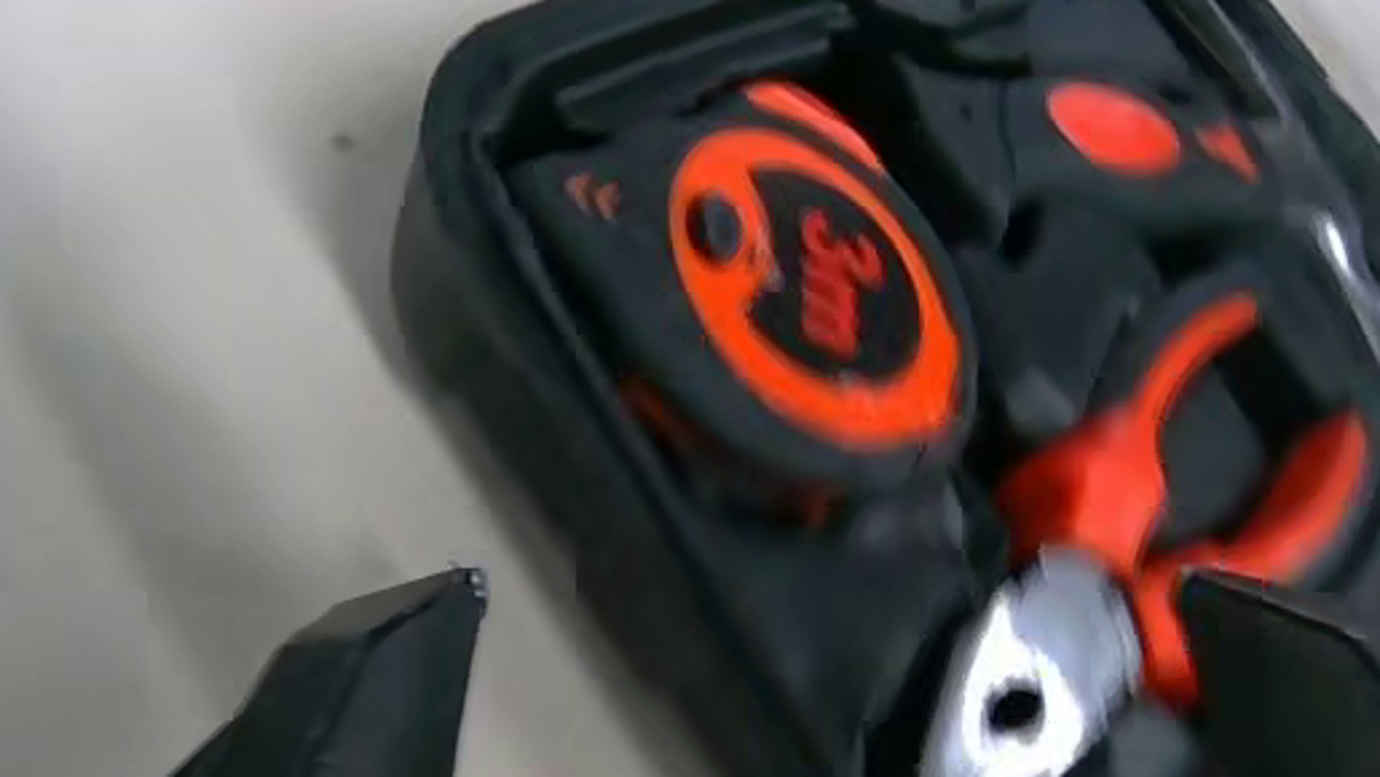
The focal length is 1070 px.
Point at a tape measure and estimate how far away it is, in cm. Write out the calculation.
Pixel: (767, 288)
Endpoints: (681, 121), (859, 493)
Size in the image = √((859 - 681)² + (493 - 121)²) = 412 px
True size ≈ 5.3 cm
Depth = focal length × true size / size in the image = 1070 × 5.3 / 412 = 13.8 cm
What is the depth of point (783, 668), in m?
0.120
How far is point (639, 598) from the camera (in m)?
0.123
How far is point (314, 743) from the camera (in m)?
0.068
